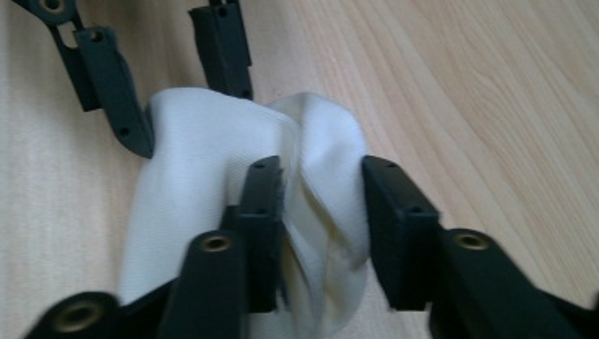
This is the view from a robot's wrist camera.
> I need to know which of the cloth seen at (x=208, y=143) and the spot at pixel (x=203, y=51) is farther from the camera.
the spot at pixel (x=203, y=51)
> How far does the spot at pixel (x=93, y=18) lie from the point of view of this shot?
0.138 m
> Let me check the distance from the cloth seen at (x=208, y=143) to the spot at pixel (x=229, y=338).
0.054 m
